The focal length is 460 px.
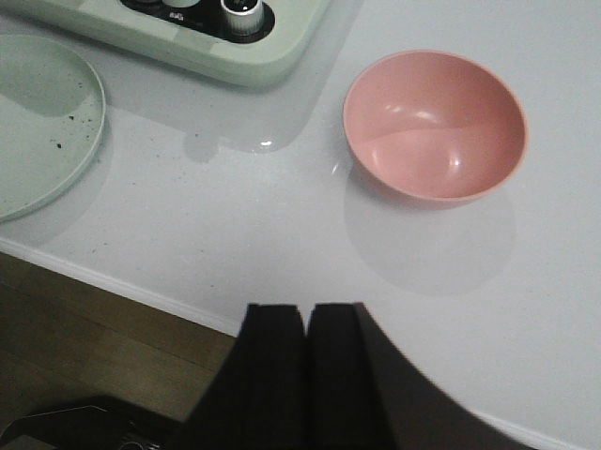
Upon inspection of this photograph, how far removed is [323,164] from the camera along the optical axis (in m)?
0.394

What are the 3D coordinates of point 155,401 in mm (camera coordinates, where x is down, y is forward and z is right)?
(433, 1075, -328)

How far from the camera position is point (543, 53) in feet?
1.494

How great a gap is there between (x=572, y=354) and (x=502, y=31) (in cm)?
31.4

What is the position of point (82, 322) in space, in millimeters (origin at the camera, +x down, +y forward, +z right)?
(267, 1142, -528)

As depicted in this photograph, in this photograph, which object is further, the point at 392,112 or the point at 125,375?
the point at 125,375

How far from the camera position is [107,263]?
1.144ft

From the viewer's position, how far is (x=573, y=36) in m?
0.467

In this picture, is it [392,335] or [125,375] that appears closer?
[392,335]

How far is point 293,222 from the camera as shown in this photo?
36.9 centimetres

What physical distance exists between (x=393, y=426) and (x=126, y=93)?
410 mm

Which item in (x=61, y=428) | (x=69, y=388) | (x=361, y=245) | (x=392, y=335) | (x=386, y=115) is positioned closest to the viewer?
(x=392, y=335)

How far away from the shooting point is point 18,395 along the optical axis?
1080mm

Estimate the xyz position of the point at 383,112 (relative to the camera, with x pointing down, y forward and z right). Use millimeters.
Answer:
(-84, 385, 71)

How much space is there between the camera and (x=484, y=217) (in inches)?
14.83

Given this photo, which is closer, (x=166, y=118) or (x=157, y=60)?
(x=166, y=118)

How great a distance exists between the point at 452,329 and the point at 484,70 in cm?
19.8

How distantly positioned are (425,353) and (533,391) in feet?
0.249

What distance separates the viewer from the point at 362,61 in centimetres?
44.4

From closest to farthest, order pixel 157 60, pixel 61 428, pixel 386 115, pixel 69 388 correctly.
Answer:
pixel 386 115 → pixel 157 60 → pixel 61 428 → pixel 69 388

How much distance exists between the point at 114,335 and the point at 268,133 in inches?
36.02

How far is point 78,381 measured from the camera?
1091mm

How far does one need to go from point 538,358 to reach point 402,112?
8.43 inches
